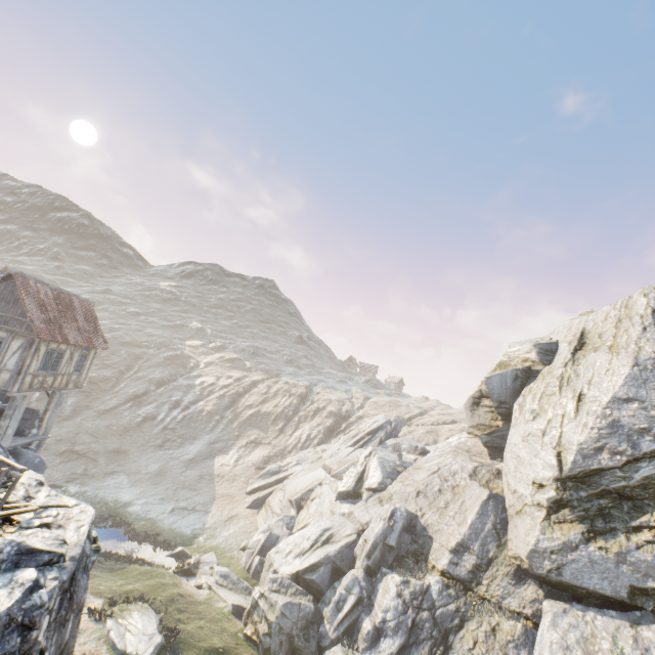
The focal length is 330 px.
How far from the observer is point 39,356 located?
17.8m

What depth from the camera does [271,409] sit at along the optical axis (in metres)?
49.8

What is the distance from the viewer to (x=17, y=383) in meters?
16.9

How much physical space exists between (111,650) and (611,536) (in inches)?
795

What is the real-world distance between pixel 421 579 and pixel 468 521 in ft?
12.8

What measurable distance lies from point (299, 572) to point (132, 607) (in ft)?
27.7

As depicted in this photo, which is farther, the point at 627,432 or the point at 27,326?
the point at 27,326

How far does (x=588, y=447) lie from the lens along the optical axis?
13.8 meters

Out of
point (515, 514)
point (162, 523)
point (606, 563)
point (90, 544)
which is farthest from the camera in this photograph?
point (162, 523)

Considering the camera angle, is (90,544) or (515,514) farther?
(515,514)

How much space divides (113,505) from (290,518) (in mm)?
14946

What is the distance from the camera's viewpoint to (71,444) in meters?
32.8

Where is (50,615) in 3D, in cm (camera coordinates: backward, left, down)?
(-495, 418, 435)

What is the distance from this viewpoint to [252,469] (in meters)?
37.0

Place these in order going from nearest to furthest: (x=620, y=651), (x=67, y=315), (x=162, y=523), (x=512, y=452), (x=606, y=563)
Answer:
(x=620, y=651) → (x=606, y=563) → (x=512, y=452) → (x=67, y=315) → (x=162, y=523)

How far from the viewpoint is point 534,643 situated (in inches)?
523

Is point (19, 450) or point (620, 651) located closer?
point (620, 651)

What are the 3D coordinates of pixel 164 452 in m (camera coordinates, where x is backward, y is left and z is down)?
(-36.69, 18.29, 14.04)

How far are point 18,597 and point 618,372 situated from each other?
19617mm

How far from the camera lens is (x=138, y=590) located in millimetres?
17328

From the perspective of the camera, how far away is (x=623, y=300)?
16938 millimetres

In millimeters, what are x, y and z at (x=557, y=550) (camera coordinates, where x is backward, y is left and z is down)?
(-13562, -9515, 9218)

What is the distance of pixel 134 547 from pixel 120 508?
220 inches
